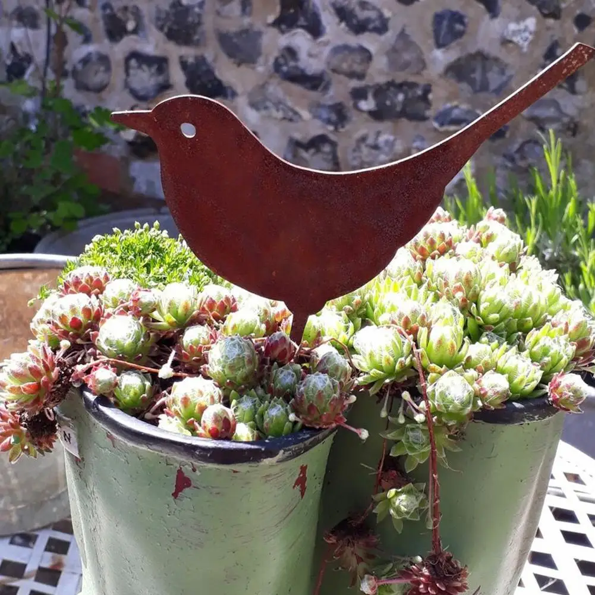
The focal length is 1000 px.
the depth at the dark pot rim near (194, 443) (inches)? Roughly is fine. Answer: Roughly 20 inches.
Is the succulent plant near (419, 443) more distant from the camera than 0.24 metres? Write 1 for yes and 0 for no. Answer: 1
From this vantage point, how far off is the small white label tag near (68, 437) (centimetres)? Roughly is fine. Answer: Roughly 59 centimetres.
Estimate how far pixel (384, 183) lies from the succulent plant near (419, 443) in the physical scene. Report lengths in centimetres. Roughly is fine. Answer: Roughly 14 centimetres.
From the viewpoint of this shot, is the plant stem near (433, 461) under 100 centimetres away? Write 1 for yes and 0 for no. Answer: 1
